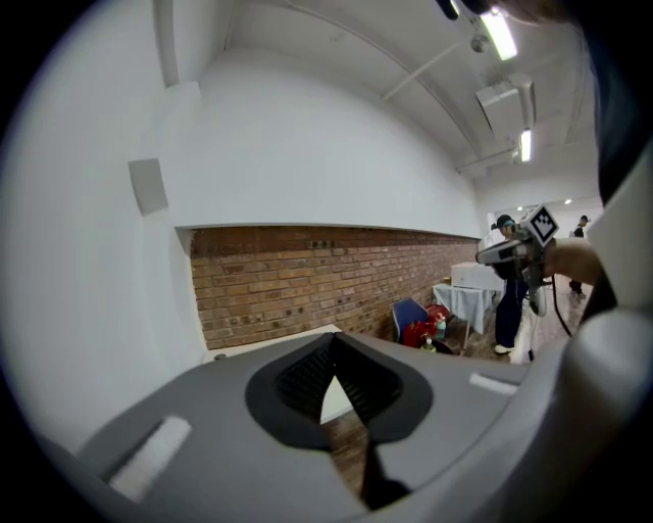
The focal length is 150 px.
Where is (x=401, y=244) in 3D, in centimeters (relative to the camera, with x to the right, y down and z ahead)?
(71.8, -14.6, 143.1)

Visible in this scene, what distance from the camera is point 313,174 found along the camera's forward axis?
0.839m

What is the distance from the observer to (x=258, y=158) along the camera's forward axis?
26.98 inches

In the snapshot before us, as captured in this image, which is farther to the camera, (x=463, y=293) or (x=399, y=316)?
(x=463, y=293)

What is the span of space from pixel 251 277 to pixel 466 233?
3399mm

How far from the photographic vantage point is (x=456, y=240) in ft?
7.451

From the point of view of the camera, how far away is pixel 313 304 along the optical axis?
978mm

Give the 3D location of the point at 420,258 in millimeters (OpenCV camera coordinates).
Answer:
(1055, -5, 1609)

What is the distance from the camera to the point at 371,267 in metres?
1.229

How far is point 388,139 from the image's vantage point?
123.6cm

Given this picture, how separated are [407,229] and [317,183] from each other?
91.3 cm

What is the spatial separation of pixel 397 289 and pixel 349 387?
1457mm

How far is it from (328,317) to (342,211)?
2.315ft

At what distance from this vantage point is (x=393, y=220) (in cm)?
116.5

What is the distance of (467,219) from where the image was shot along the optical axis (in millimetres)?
2396

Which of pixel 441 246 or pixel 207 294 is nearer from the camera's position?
pixel 207 294

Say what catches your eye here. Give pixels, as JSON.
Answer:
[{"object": "person", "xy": [510, 284]}]

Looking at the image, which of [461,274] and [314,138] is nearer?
[314,138]
